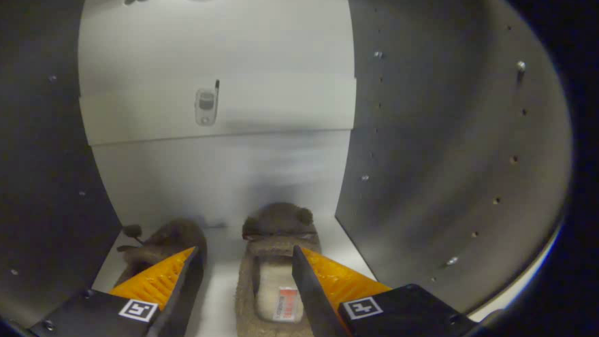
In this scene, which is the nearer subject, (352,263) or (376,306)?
(376,306)

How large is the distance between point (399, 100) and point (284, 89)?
0.425 ft

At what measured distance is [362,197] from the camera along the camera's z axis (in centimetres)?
27.5

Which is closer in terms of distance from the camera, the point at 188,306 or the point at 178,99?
the point at 188,306

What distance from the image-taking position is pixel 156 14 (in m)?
0.153

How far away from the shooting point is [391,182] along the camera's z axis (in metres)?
0.216

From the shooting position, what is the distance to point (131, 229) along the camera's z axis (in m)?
0.186

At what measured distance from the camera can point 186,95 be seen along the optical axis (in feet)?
0.700

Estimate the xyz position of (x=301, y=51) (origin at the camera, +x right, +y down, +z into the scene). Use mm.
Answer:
(9, -155, 227)

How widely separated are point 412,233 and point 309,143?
0.175 metres

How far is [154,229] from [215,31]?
331 millimetres

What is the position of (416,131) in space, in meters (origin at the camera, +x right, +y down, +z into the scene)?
(0.104, -0.035, 0.173)

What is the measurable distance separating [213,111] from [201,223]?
0.190 m

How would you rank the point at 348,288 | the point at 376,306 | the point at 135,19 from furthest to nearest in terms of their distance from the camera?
the point at 135,19, the point at 348,288, the point at 376,306

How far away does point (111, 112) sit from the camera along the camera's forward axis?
0.617 feet

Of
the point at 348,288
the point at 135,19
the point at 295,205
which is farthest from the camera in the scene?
the point at 295,205

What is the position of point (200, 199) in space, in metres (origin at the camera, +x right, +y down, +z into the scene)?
(-0.133, 0.049, 0.280)

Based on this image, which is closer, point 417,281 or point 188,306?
point 188,306

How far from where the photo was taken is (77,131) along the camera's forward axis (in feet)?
0.540

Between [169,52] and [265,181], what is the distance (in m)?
0.222

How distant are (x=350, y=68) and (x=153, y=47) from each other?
237 millimetres

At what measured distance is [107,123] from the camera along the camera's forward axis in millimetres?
191

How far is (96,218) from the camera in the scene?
0.195 m
